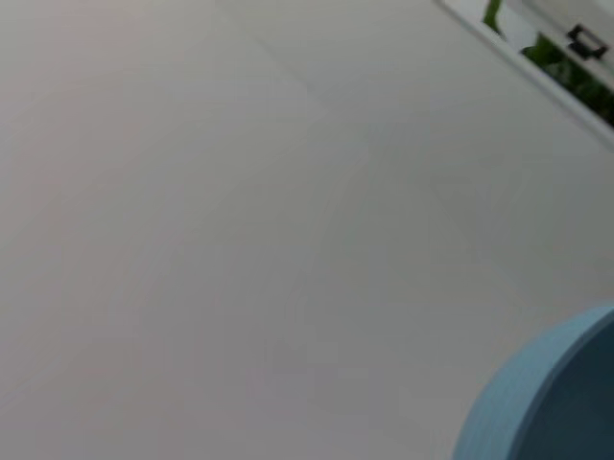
Out of the spot at (467, 332) and the spot at (563, 122), which is closer in? Format: JSON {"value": "spot at (467, 332)"}
Out of the spot at (50, 417) and the spot at (176, 142), which is closer in? Format: JSON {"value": "spot at (50, 417)"}
Out of the spot at (241, 388) and the spot at (152, 118), which is closer in? Format: JSON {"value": "spot at (241, 388)"}
Camera distance of the spot at (356, 403), in cm? Format: JSON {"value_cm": 51.7}
Tell me the distance between the spot at (563, 122) and the spot at (356, 403). [cm] Format: JSON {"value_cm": 74.7}
